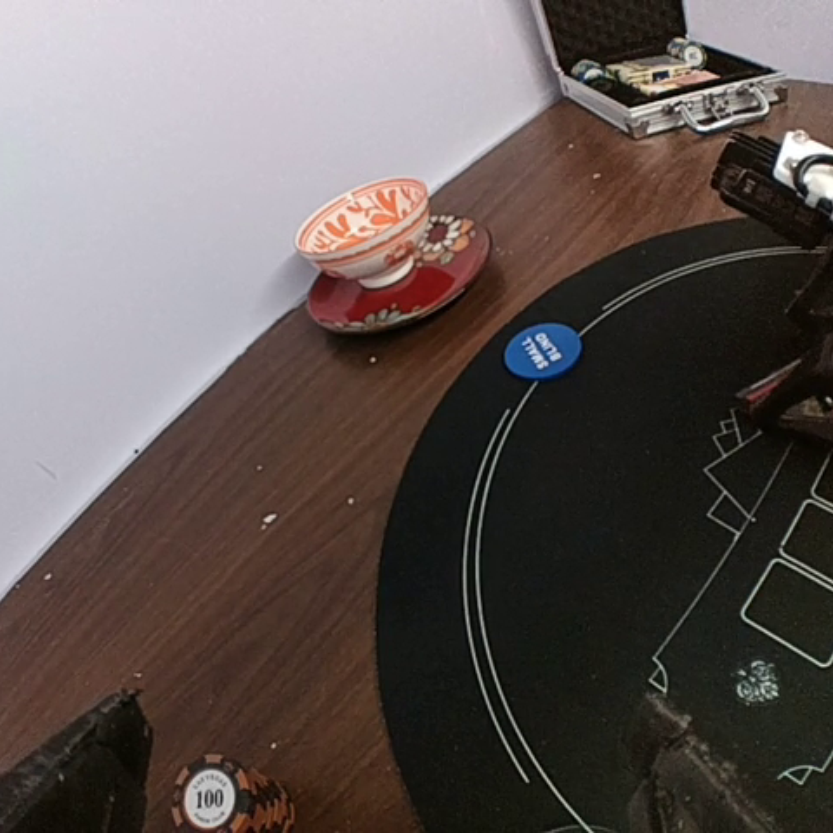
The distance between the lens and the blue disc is 0.346 m.
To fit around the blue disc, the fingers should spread 0.048 m.
